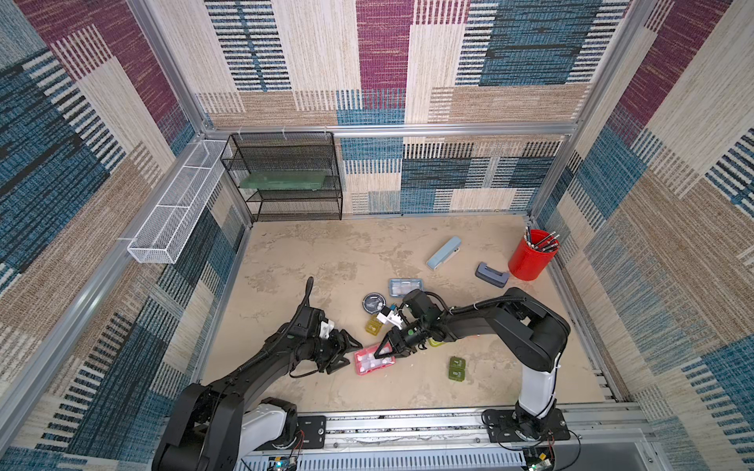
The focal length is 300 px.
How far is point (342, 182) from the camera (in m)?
1.145
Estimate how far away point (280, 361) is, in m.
0.579
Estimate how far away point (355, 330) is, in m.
0.918
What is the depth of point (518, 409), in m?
0.671
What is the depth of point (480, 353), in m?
0.877
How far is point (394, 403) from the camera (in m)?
0.796
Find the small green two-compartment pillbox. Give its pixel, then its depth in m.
(456, 372), 0.819 m
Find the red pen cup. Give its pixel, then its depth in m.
(536, 251), 0.917 m
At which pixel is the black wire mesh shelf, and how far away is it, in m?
(281, 173), 1.087 m
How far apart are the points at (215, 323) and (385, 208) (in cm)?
75.5
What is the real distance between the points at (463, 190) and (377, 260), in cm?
45.3
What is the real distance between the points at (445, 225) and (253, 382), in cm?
90.9
